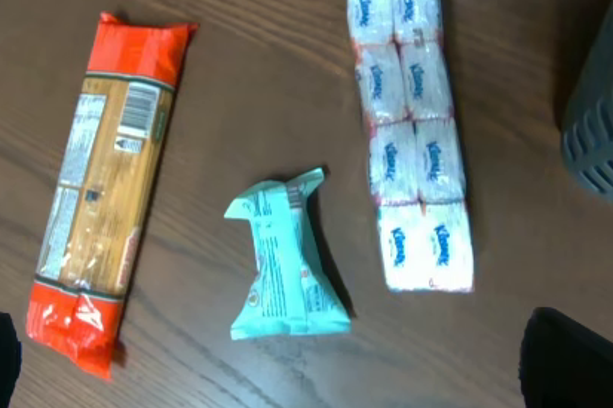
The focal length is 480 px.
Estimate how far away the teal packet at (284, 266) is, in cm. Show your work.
True size ≈ 11.1 cm
Opposite edges: (278, 181), (290, 334)
Size in pixels = √((290 − 278)² + (334 − 181)²) = 153 px
Distance from the camera = focal length × true size ÷ size in pixels = 480 × 11.1 ÷ 153 = 34.8 cm
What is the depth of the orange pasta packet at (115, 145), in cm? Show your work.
True size ≈ 27.7 cm
Opposite edges: (65, 353), (145, 26)
Size in pixels = √((145 − 65)² + (353 − 26)²) = 337 px
Distance from the camera = focal length × true size ÷ size in pixels = 480 × 27.7 ÷ 337 = 39.5 cm
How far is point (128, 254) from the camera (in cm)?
39.9
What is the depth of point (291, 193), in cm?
34.9
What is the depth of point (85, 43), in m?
0.465
